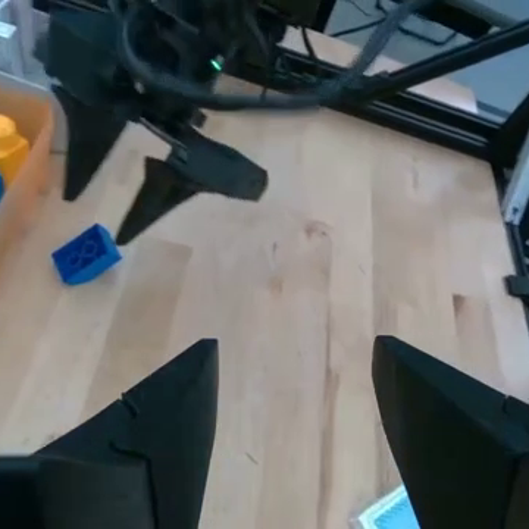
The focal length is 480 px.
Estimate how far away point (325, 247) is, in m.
0.50
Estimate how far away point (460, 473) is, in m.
0.07
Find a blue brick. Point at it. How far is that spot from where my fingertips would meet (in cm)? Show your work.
Where the fingertips would meet: at (293, 353), depth ≈ 11.0 cm
Blue brick: at (87, 256), depth ≈ 39.2 cm
Ahead = object depth − fingertip depth = 39.2 − 11.0 = 28.2 cm
Right of the fingertips ≈ -14.3 cm
Down from the fingertips ≈ -3.0 cm
Total distance = √(ahead² + right² + down²) = √(28.2² + (-14.3)² + (-3.0)²) = 31.8 cm
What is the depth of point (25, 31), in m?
0.47
